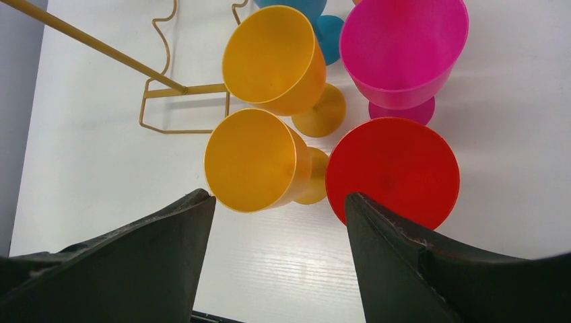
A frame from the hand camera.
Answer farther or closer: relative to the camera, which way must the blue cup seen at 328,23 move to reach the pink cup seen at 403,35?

Closer.

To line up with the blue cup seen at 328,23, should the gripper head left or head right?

Right.

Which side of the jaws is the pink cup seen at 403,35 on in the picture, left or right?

Right.

